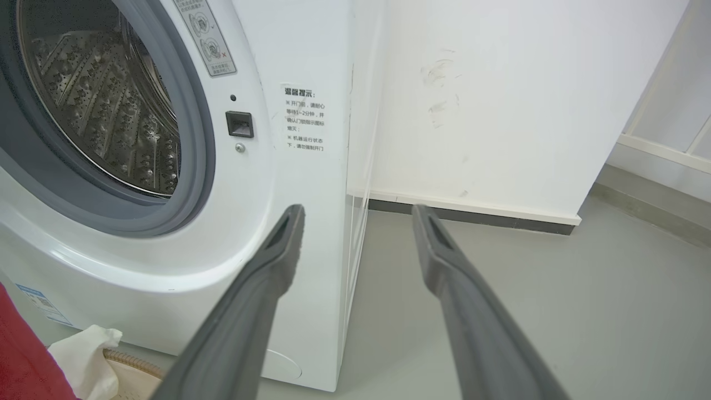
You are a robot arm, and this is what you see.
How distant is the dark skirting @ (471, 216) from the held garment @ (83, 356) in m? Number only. 0.982
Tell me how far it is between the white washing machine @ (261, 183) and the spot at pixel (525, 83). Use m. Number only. 0.752
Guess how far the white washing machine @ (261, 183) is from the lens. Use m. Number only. 0.269
